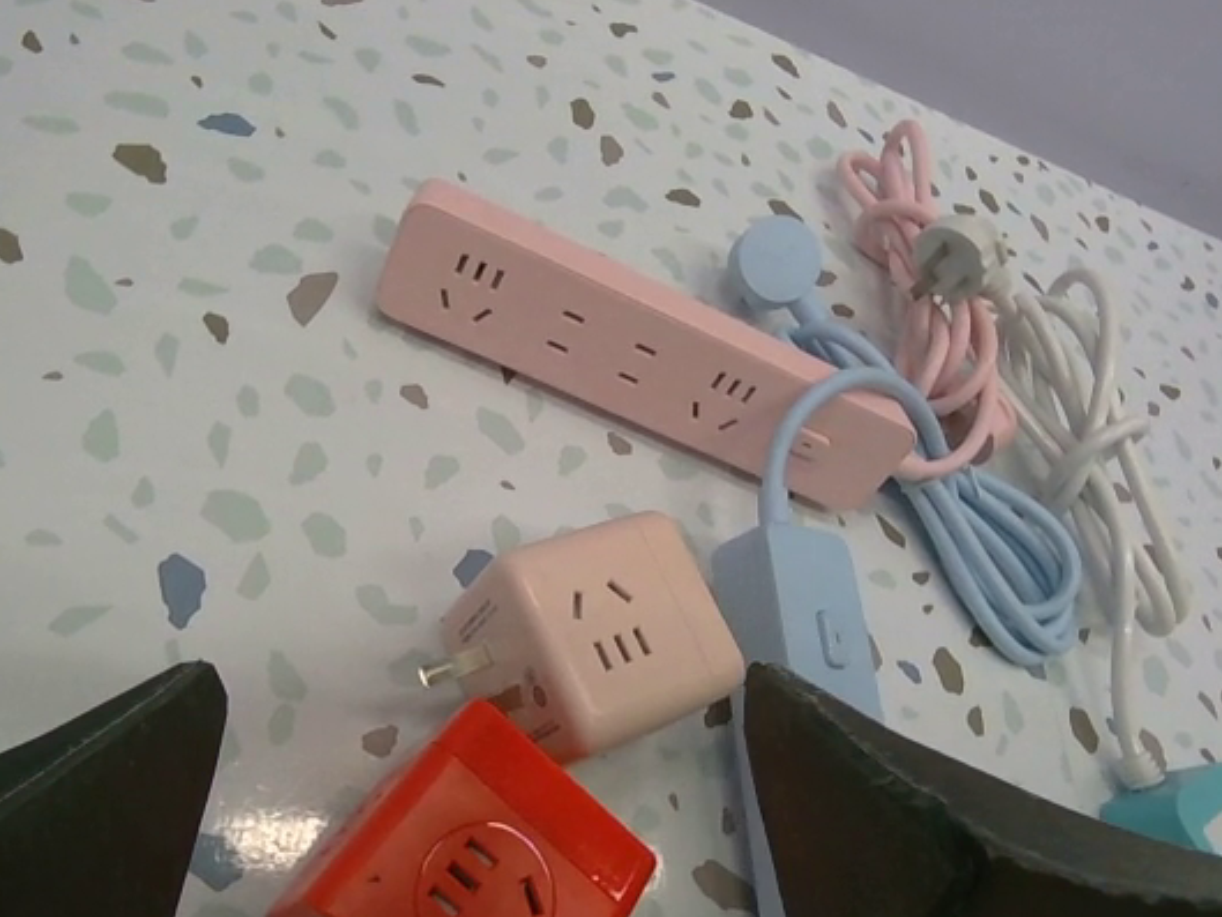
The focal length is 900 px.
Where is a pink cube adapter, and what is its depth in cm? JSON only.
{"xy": [597, 631], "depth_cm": 22.8}
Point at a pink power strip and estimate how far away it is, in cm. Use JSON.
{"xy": [643, 354], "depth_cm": 31.4}
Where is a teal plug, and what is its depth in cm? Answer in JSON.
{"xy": [1190, 800], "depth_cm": 33.1}
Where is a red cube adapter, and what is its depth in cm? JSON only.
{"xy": [465, 915], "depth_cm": 18.4}
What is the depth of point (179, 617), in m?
0.246
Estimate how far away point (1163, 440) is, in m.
0.493
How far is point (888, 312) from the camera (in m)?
0.440
